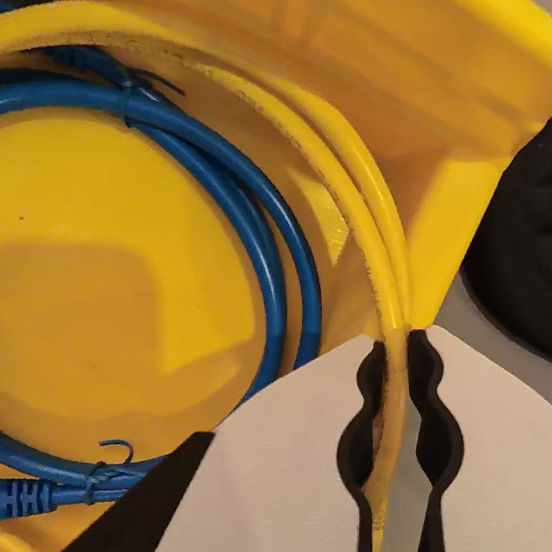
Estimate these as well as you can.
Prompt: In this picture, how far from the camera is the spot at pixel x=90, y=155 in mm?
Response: 185 mm

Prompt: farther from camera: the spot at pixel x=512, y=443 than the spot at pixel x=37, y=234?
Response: No

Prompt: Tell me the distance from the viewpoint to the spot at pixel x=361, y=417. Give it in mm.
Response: 96 mm

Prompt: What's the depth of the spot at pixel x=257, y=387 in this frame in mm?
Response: 177 mm

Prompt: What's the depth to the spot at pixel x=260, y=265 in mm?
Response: 175 mm

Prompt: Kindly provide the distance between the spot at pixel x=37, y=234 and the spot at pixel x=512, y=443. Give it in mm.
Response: 149 mm

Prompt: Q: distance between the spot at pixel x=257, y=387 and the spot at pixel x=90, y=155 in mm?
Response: 79 mm

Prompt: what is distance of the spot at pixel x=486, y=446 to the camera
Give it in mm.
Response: 84 mm

